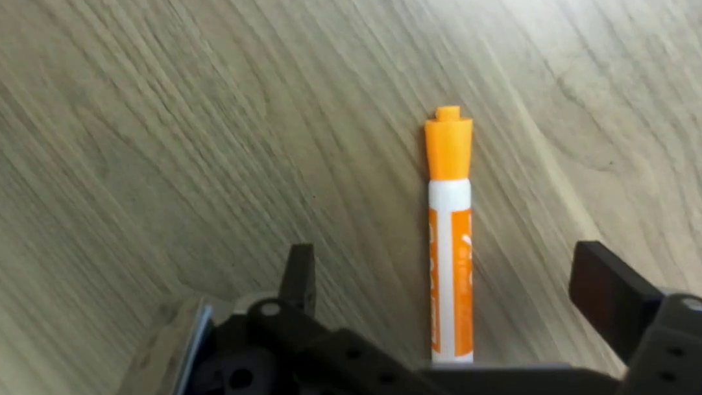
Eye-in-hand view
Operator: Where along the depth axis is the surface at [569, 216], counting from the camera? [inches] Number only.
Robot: 7.8
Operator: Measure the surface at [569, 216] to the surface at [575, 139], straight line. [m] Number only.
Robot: 0.032
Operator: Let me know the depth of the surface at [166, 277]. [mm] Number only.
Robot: 230
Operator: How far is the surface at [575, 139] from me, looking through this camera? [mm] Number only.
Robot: 192
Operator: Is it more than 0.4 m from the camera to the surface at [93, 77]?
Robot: nope
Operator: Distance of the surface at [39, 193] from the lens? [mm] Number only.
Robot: 229
